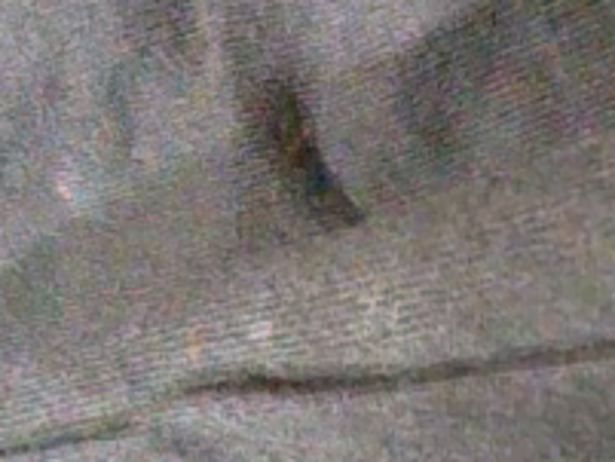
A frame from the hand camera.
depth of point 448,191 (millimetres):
87
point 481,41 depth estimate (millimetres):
86
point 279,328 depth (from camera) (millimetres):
93
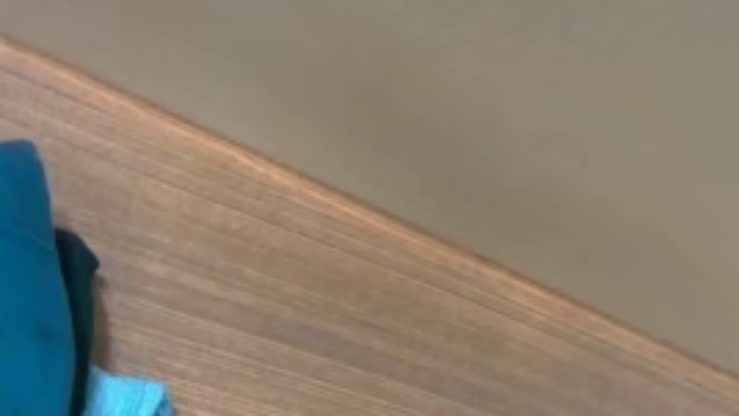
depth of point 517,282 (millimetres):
549
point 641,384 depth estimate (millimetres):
551
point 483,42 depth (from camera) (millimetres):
403
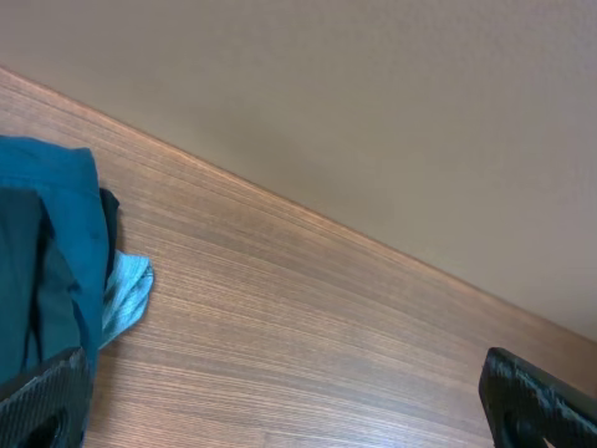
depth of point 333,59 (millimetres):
344
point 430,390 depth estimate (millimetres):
547
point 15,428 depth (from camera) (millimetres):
69
